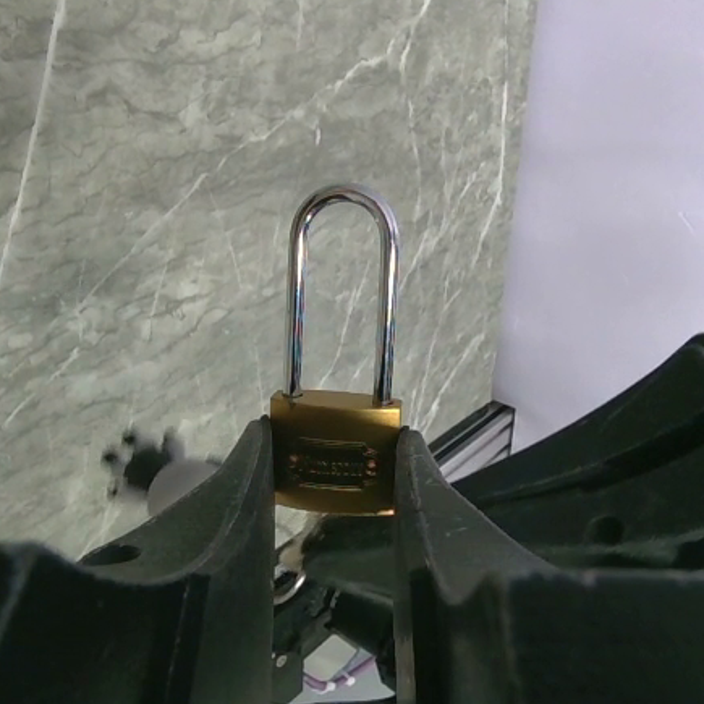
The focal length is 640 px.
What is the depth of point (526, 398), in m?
0.71
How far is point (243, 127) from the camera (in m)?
0.33
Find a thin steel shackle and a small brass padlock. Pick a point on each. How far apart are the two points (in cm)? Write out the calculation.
Thin steel shackle: pixel (358, 195), depth ≈ 13.5 cm
Small brass padlock: pixel (335, 437), depth ≈ 14.1 cm
Gap in the image plane ≈ 5.3 cm
Depth gap = 14.1 − 13.5 = 0.6 cm
Straight-line distance = √(gap in the image plane² + depth gap²) = √(5.3² + 0.6²) = 5.3 cm
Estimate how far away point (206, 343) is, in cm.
35.2
